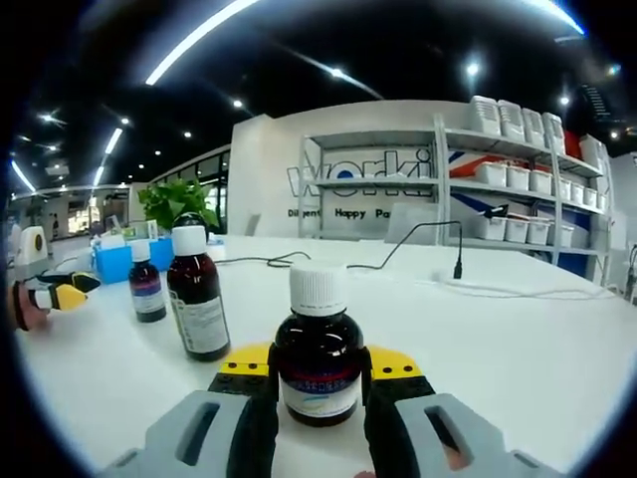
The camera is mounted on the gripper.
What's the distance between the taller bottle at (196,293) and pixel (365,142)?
262.6 centimetres
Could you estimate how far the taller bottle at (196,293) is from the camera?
13.7 centimetres
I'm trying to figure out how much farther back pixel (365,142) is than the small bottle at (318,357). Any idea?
226.4 centimetres
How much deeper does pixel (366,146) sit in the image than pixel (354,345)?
240.6 centimetres
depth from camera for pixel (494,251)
70.0 centimetres
